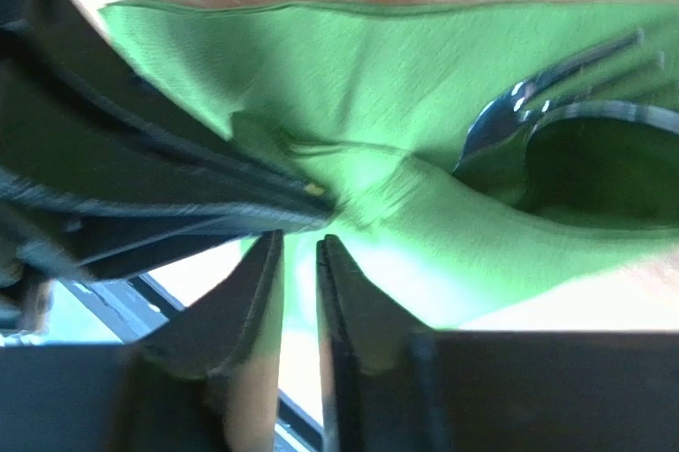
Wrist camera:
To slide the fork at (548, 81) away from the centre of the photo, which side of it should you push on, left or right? left
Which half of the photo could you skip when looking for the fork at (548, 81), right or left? left
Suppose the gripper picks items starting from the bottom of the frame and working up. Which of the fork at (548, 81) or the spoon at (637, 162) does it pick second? the fork
